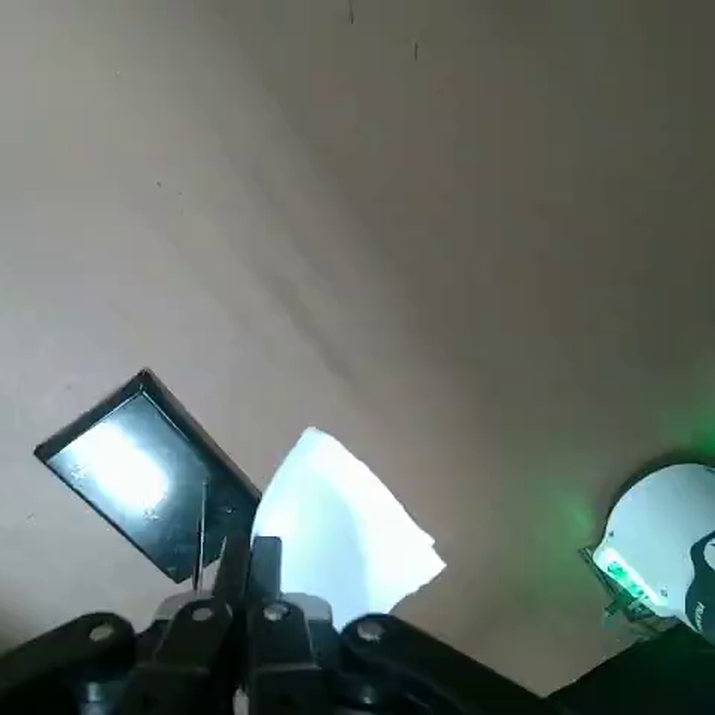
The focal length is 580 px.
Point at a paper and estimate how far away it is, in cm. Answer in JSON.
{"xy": [356, 551], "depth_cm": 17.2}
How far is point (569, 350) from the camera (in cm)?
56.2
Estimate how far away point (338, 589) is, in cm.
16.7
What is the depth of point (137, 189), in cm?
45.6
